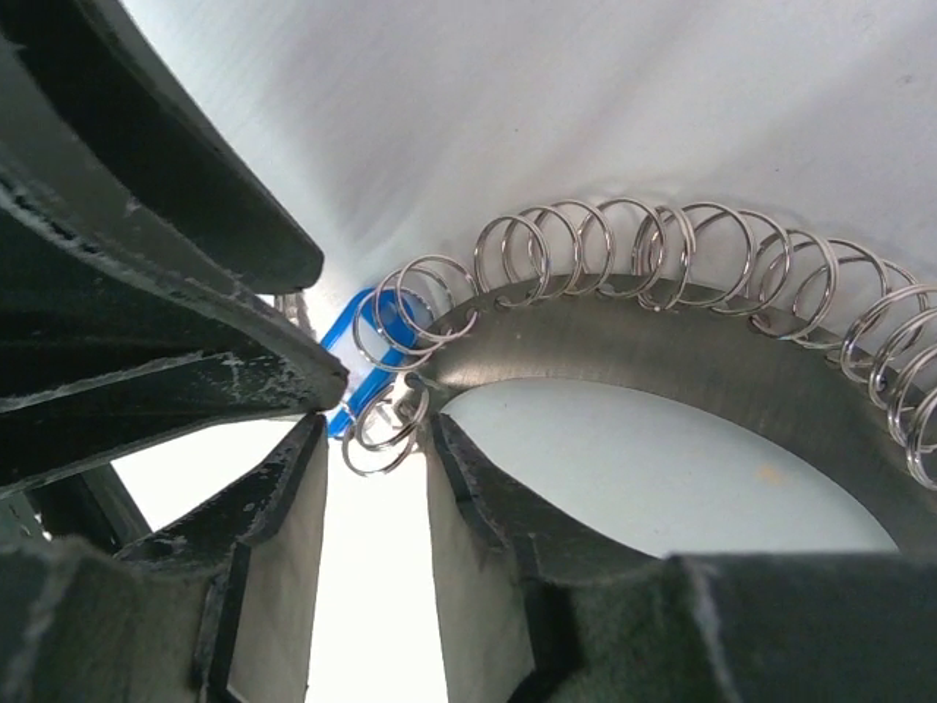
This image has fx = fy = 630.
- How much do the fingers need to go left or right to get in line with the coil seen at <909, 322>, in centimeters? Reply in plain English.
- Lining my fingers up with the coil seen at <909, 322> takes a sideways move of 10.4 centimeters to the right.
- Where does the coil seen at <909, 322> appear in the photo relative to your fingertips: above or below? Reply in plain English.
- In the photo, the coil seen at <909, 322> is above the fingertips.
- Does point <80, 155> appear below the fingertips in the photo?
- No.
